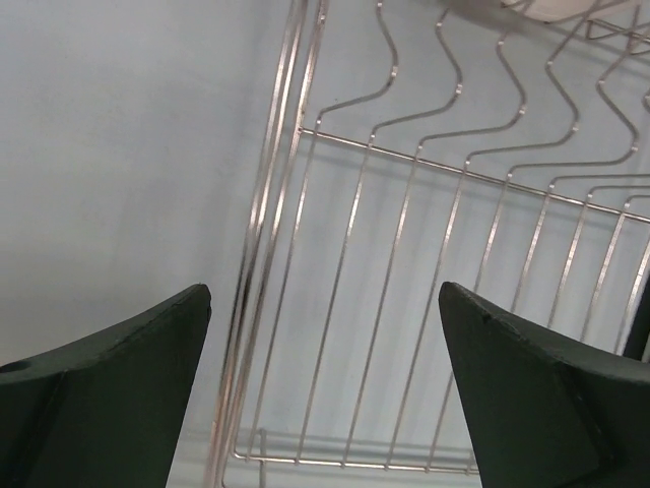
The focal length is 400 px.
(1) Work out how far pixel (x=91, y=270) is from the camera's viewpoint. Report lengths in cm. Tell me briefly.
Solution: Depth: 23.0 centimeters.
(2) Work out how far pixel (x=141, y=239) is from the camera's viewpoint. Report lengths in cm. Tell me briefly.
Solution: Depth: 23.3 centimeters.
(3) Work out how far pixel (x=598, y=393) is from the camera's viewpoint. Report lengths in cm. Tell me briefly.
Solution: Depth: 6.2 centimeters.
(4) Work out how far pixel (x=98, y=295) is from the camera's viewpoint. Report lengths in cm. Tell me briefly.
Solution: Depth: 23.2 centimeters.
